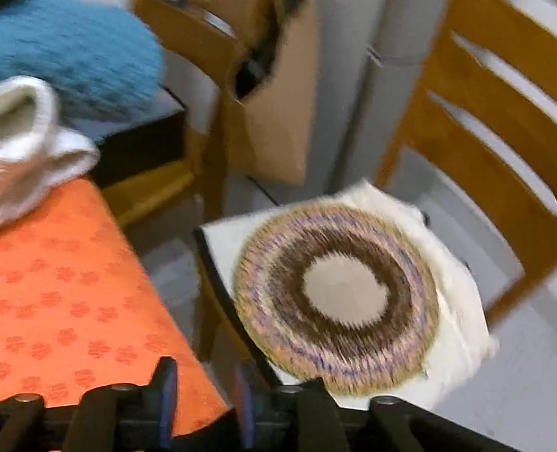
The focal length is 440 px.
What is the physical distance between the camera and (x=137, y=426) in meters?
0.083

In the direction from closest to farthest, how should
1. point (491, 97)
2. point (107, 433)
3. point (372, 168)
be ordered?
1. point (107, 433)
2. point (491, 97)
3. point (372, 168)

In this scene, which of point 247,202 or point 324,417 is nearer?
point 324,417

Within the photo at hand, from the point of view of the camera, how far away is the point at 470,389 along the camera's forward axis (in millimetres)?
1098

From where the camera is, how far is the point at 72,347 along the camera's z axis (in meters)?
0.227

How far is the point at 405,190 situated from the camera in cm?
139.8

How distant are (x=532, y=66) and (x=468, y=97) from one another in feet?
0.423

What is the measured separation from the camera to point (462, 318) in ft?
2.261

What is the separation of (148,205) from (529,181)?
2.194 feet

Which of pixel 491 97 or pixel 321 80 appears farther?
pixel 321 80

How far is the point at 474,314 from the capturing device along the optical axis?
0.689 meters

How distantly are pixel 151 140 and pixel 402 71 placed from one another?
0.555 meters

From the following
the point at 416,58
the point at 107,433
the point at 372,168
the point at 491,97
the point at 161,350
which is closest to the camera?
the point at 107,433

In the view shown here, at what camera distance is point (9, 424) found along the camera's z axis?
0.066 meters

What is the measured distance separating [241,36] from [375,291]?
0.469 metres

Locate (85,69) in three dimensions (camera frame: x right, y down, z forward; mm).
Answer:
(-125, -108, 265)

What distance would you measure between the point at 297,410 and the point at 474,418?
1.193m

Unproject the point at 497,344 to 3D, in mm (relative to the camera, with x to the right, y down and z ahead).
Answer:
(388, 194, 688)

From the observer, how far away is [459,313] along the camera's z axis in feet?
2.276

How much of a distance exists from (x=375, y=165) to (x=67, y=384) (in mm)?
966

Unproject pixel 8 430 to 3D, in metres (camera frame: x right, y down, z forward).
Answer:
(-0.048, 0.037, 0.064)

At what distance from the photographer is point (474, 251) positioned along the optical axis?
144.1 cm

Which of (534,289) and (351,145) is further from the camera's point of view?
(351,145)
